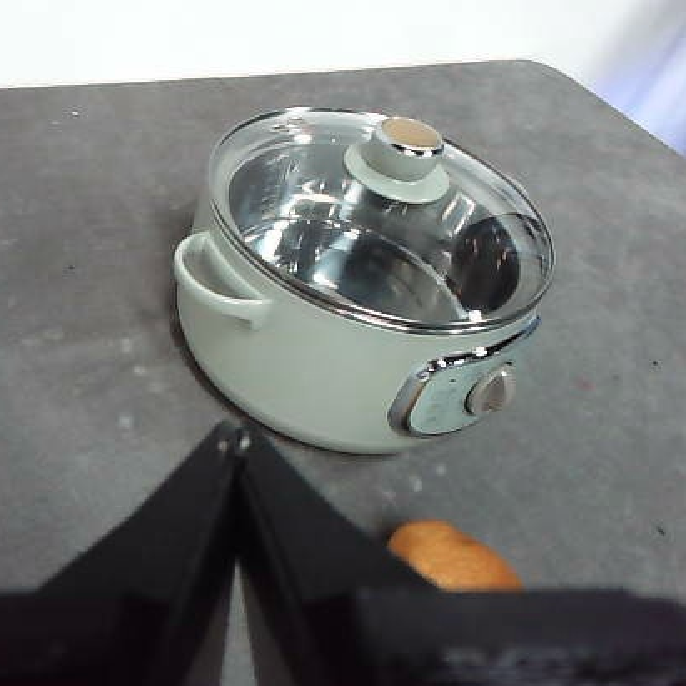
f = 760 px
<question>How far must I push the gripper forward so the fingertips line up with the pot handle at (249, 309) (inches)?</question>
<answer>That'd be 11.6 inches.</answer>
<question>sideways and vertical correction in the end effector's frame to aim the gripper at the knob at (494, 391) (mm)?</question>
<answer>Move 159 millimeters to the right and 148 millimeters down.</answer>
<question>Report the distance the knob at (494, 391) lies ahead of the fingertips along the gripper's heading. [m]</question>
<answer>About 0.301 meters.</answer>
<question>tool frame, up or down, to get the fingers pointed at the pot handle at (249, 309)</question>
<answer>Shift down.</answer>
